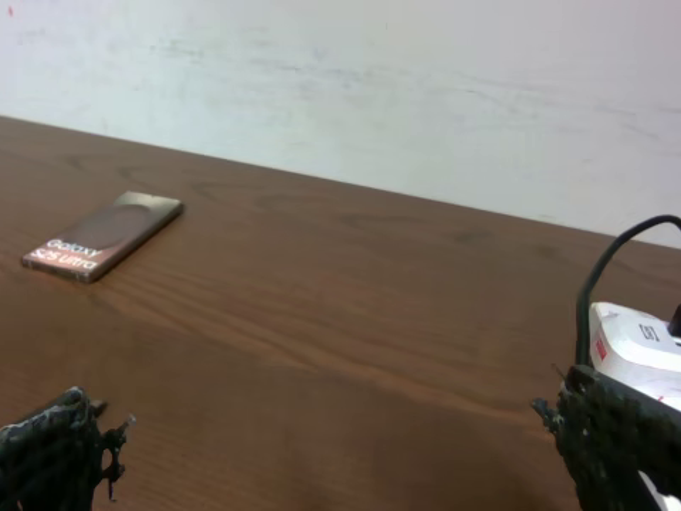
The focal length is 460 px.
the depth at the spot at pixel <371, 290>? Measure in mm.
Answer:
425 mm
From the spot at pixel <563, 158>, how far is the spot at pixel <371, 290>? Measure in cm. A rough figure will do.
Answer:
30 cm
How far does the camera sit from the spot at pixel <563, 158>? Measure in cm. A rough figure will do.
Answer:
54 cm
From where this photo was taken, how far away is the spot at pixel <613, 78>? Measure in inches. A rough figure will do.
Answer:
19 in
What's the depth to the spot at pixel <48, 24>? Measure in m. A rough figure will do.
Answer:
0.64 m
